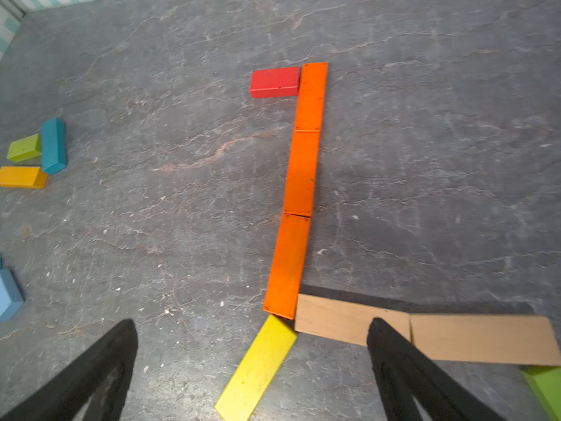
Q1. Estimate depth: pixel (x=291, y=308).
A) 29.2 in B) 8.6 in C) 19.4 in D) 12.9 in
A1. B

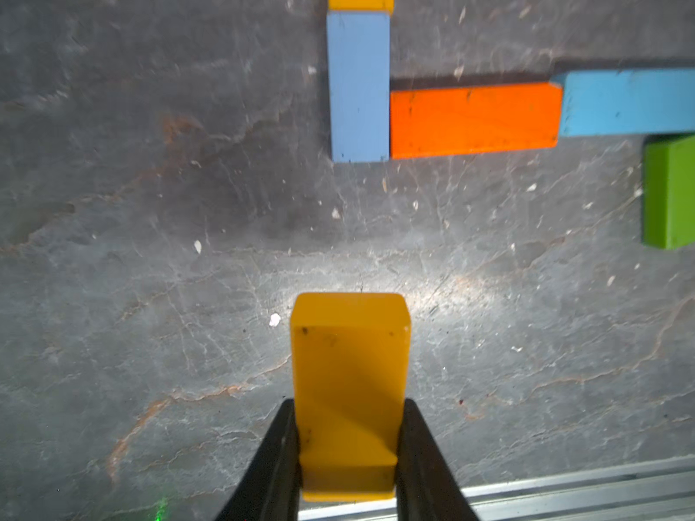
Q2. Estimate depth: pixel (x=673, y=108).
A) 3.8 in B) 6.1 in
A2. B

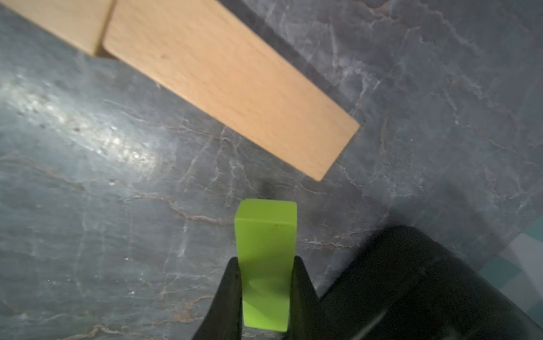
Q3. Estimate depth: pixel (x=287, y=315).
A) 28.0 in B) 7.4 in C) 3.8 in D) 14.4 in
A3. C

